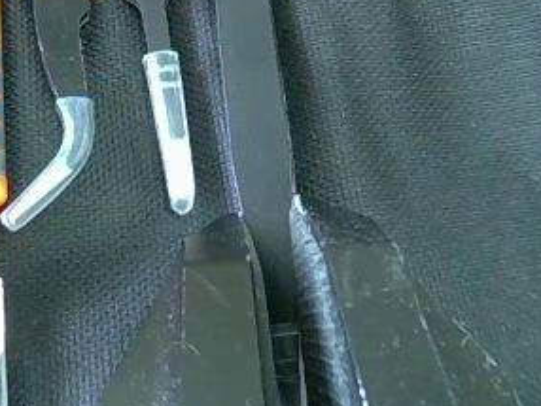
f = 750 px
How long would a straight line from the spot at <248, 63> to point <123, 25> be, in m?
0.024 meters.
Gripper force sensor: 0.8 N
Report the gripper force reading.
0.8 N
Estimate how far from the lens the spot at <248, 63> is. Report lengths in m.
0.114 meters.
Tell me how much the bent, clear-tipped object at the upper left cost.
I can't tell its price from the photo.
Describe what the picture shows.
Dark gripper fingers sit around a long, flat, dark strip on textured black fabric, with two dark objects with pale, shiny ends at the upper left, one bent and one straight.
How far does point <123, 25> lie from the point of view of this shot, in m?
0.122 meters.
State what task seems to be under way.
The gripper seems to be reaching toward or handling a long, flat, dark object on black fabric, though the exact task isn't clear.
